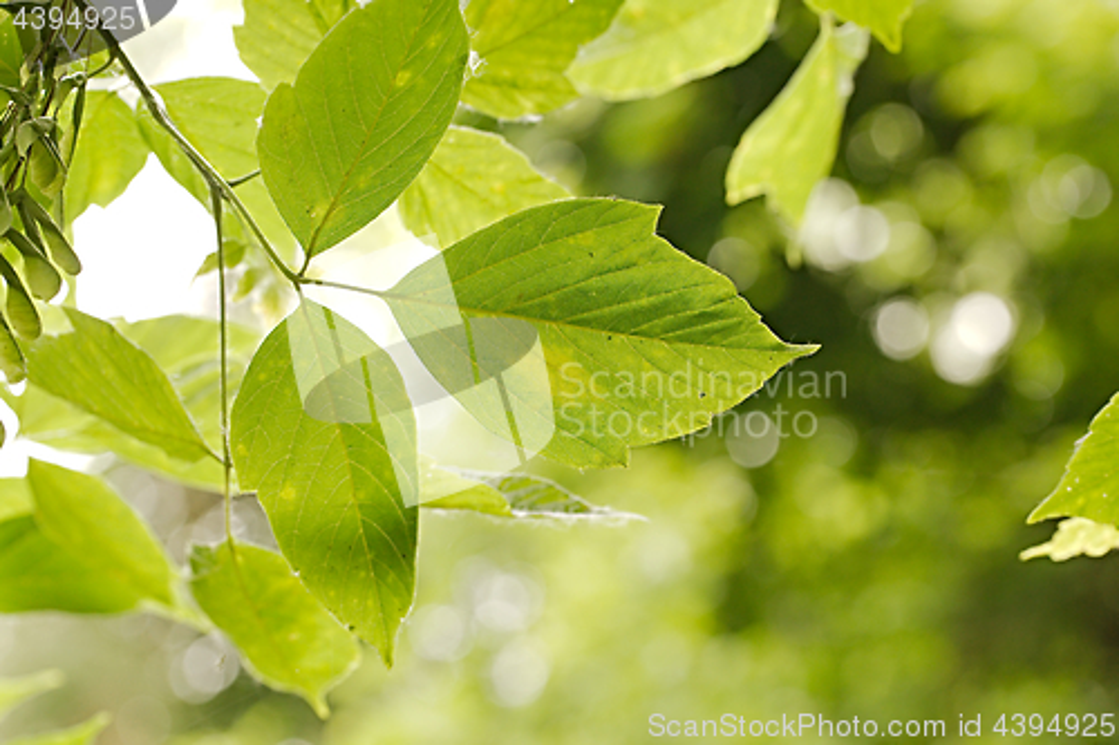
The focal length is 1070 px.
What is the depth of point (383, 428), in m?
0.201
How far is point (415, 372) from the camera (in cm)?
20.8
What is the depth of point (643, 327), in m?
0.194
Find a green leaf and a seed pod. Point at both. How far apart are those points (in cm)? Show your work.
Green leaf: pixel (582, 329), depth: about 19.4 cm
Seed pod: pixel (48, 231), depth: about 19.4 cm
Gap in the image plane: about 9.9 cm
Depth gap = 19.4 - 19.4 = 0.0 cm
Straight-line distance = sqrt(gap in the image plane^2 + depth gap^2) = sqrt(9.9^2 + 0.0^2) = 9.9 cm
